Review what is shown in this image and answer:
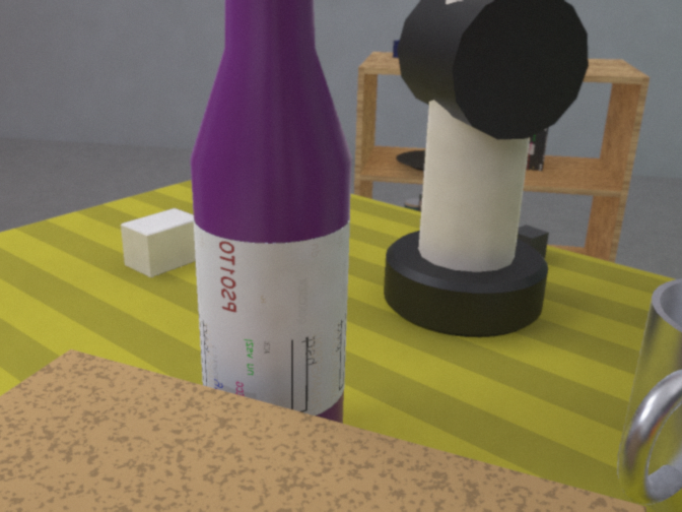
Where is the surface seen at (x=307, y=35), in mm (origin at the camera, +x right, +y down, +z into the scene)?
(-12, -75, 240)

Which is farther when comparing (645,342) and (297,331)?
(645,342)

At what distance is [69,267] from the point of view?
1.649ft

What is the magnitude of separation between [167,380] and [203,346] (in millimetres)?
20

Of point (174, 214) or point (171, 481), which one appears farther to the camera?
point (174, 214)

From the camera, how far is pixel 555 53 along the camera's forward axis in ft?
1.227

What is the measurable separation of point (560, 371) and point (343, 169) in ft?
0.677

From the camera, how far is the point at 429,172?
0.425m

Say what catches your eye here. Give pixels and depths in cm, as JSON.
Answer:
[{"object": "block", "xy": [159, 242], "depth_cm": 48.7}]

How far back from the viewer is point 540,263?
1.450ft

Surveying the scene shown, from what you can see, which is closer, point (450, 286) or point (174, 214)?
point (450, 286)

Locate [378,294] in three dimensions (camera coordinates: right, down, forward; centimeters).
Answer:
(2.5, 2.5, 47.7)

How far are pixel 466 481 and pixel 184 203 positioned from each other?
46.9 centimetres

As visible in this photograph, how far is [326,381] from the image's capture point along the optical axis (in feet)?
0.917

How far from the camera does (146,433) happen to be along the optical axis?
238 millimetres

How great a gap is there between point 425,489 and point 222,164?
0.123m

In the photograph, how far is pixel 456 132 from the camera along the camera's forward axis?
1.318 feet

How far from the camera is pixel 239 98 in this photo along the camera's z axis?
23.8 cm
